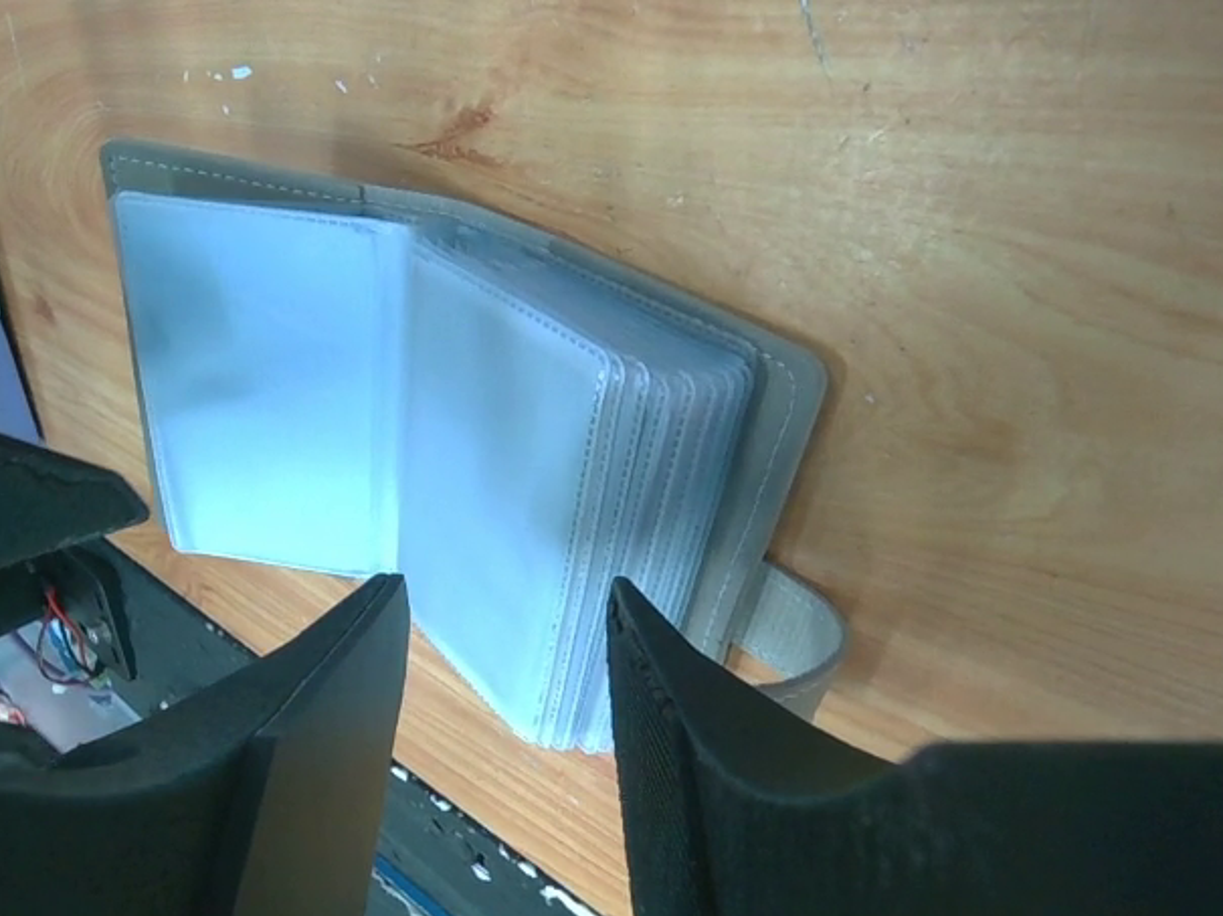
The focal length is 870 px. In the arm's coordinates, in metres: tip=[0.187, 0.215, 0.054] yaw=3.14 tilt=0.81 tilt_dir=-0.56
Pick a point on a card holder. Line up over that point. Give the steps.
Card holder: pixel (455, 409)
Spot straight below the gripper: (547, 565)
Offset right in the image ≈ -0.030 m
Offset up in the image ≈ 0.020 m
Image right, in the arm's axes = (cos(yaw), sin(yaw)) = (cos(3.14), sin(3.14)) = (-1.000, 0.002)
Image up, in the arm's axes = (-sin(yaw), cos(yaw)) = (-0.002, -1.000)
Move = offset right · image right + offset up · image up = -0.030 · (-1.000, 0.002) + 0.020 · (-0.002, -1.000) = (0.030, -0.020) m
New position = tip + move = (0.187, 0.215) + (0.030, -0.020) = (0.217, 0.195) m
Distance to move = √(0.030² + (-0.020)²) = 0.036 m
Lined up to begin with (within 0.02 m)? 0.036 ≥ 0.02, so no
